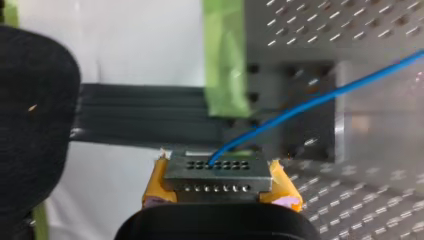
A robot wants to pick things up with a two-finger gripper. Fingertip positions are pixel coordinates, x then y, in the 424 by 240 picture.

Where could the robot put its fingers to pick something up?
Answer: [[287, 98], [300, 124]]

